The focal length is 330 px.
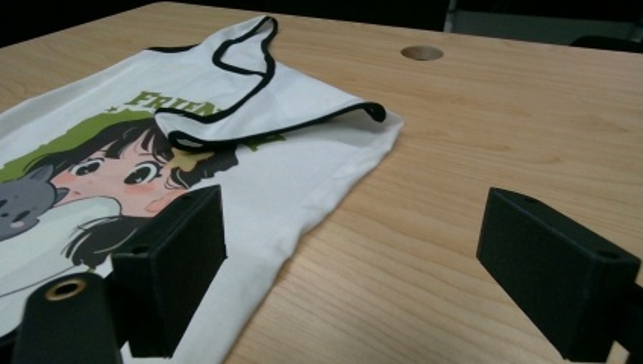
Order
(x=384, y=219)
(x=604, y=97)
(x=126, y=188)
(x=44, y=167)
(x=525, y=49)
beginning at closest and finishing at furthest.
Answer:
1. (x=384, y=219)
2. (x=126, y=188)
3. (x=44, y=167)
4. (x=604, y=97)
5. (x=525, y=49)

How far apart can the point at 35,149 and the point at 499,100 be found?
39.6 cm

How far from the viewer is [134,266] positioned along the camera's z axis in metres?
0.06

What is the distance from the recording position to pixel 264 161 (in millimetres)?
239

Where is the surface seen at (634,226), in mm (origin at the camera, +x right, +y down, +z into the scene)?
(176, 25, 183)

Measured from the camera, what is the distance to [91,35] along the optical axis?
50.2 cm

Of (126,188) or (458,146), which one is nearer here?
(126,188)

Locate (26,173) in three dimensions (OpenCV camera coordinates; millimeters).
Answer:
(-216, -7, 241)

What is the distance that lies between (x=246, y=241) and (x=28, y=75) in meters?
0.41

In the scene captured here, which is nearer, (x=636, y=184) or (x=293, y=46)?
(x=636, y=184)

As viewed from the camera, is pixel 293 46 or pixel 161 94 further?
pixel 293 46

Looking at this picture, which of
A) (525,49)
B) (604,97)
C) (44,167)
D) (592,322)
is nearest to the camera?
(592,322)

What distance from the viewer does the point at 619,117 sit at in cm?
26.7

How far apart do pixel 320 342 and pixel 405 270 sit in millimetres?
56

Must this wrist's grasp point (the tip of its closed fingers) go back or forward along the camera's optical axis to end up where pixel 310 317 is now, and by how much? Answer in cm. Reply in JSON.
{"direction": "forward", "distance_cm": 3.9}

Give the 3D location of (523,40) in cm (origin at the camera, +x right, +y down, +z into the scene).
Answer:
(97.1, -67.9, 155.5)

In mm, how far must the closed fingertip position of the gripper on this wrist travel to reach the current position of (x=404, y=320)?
71

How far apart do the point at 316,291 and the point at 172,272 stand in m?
0.10

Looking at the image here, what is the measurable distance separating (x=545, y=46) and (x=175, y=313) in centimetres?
48.1

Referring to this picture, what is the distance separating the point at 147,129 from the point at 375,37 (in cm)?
31.3

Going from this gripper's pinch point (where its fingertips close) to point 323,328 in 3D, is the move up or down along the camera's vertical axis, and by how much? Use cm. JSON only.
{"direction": "down", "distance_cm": 5.7}

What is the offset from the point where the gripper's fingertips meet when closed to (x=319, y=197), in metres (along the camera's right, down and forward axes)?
(-0.010, 0.001, 0.090)

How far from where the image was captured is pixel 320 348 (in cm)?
14.1

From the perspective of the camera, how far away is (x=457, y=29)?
167.4cm

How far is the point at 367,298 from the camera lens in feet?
0.52

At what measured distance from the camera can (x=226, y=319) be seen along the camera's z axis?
5.87 inches

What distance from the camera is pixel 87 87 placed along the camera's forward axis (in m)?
0.34
